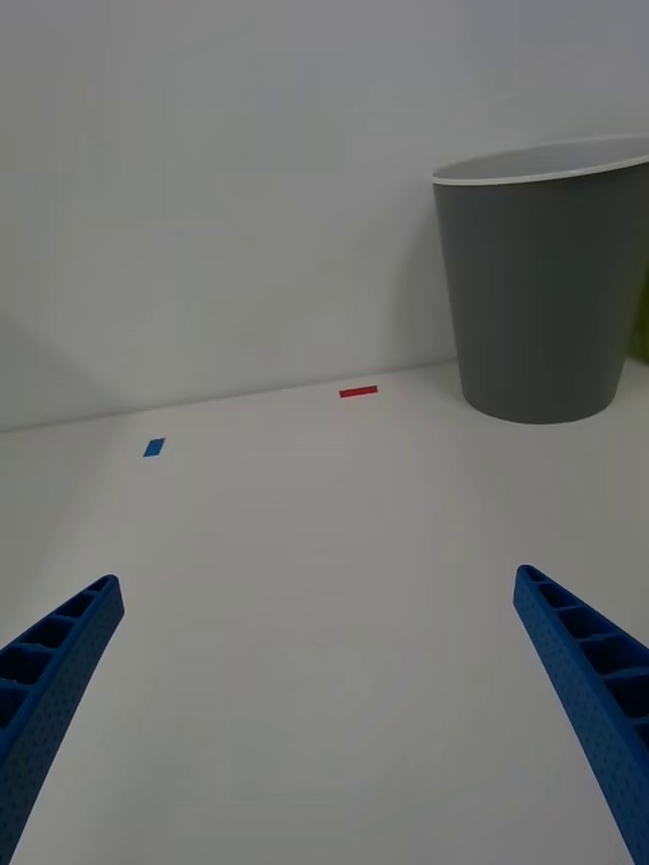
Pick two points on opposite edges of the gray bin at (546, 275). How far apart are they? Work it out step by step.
Real size ≈ 27.6 cm
Edges: (539, 148), (576, 417)
Size in pixels = √((576 − 539)² + (417 − 148)²) = 272 px
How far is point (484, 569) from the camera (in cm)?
37.1
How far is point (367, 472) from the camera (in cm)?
49.8
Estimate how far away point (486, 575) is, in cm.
36.5
